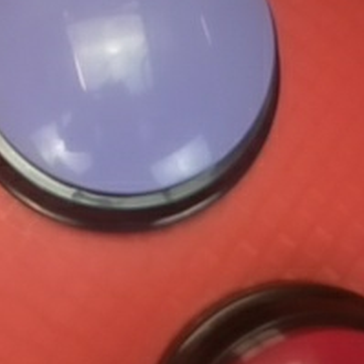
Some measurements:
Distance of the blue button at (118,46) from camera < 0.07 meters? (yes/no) No
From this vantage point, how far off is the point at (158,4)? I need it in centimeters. Looks like 13.8 centimeters.
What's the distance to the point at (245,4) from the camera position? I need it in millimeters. Its depth is about 142 millimeters.
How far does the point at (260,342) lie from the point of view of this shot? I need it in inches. The camera is 5.6 inches from the point at (260,342).
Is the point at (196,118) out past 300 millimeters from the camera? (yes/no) No
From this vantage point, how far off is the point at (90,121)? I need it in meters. The camera is 0.137 meters from the point at (90,121).
